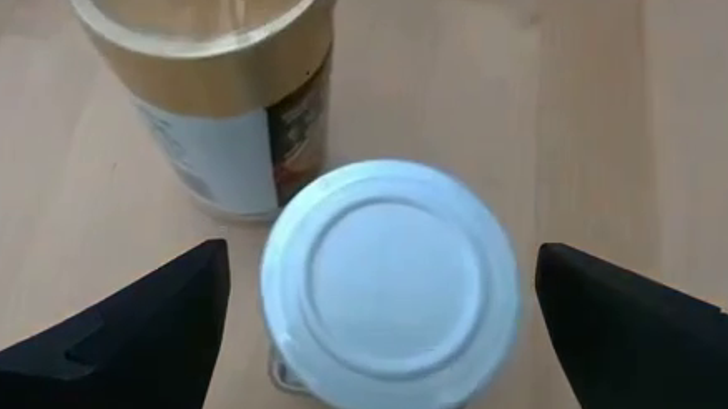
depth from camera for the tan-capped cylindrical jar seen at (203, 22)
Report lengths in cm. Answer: 10.6 centimetres from the camera.
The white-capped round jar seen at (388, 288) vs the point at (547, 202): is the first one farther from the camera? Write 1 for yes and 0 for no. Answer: 0
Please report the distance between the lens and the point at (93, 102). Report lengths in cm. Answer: About 21.2 centimetres from the camera.
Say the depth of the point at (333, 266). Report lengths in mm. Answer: Approximately 90 millimetres.
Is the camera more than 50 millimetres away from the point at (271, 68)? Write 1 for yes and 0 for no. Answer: 1
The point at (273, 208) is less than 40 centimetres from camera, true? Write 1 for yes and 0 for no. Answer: 1
